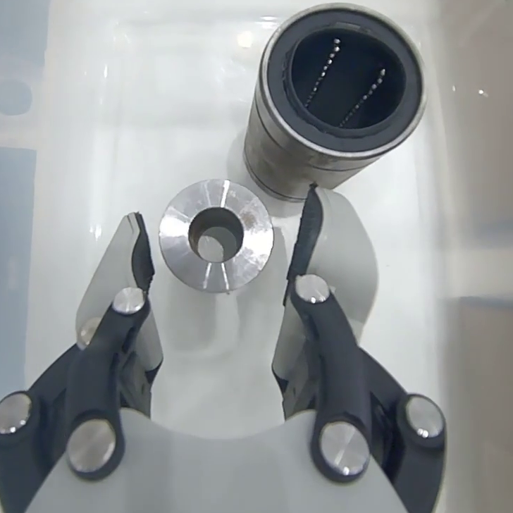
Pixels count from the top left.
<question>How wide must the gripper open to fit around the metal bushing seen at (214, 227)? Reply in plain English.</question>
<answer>The physical width of the metal bushing seen at (214, 227) comes out to 3.8 centimeters.</answer>
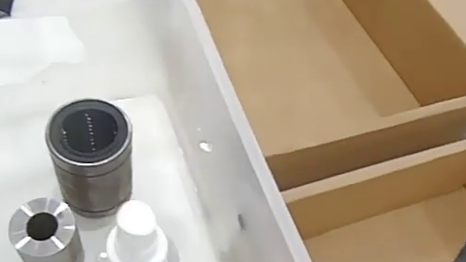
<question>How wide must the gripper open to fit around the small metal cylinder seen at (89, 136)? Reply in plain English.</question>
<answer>The physical width of the small metal cylinder seen at (89, 136) comes out to 4.6 centimeters.</answer>
